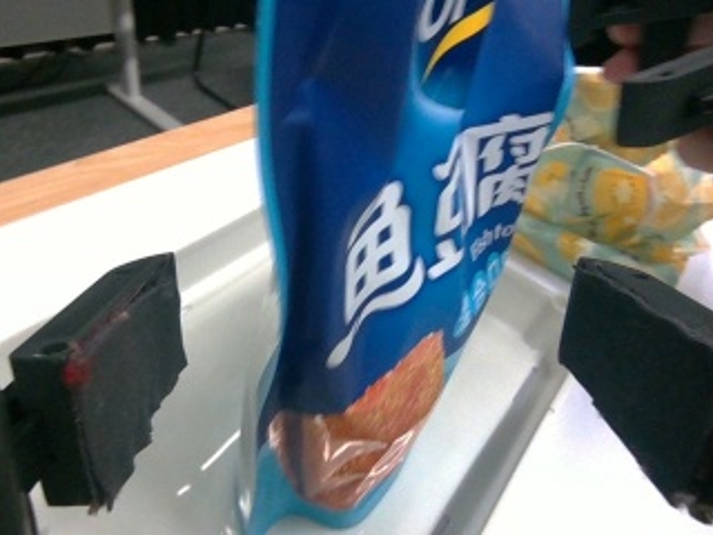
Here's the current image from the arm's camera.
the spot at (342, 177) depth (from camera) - 3.9 inches
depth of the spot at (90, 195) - 14.4 inches
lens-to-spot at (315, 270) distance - 4.2 inches
